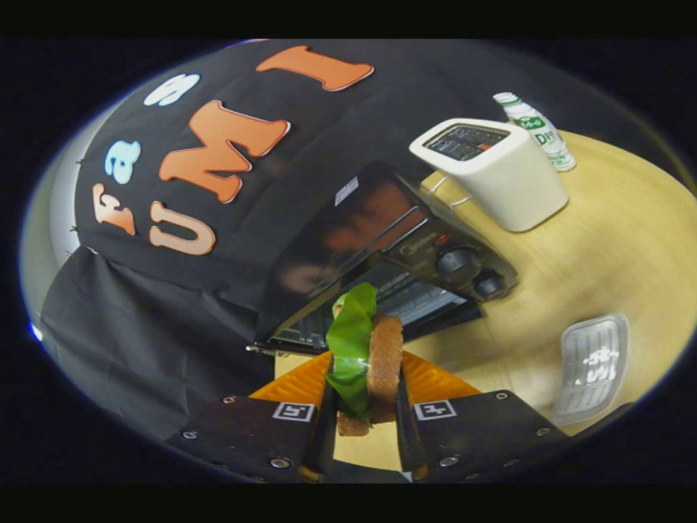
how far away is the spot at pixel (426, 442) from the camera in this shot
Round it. 2 inches
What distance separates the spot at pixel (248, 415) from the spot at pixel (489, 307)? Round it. 10 inches
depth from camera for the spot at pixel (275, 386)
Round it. 4 inches
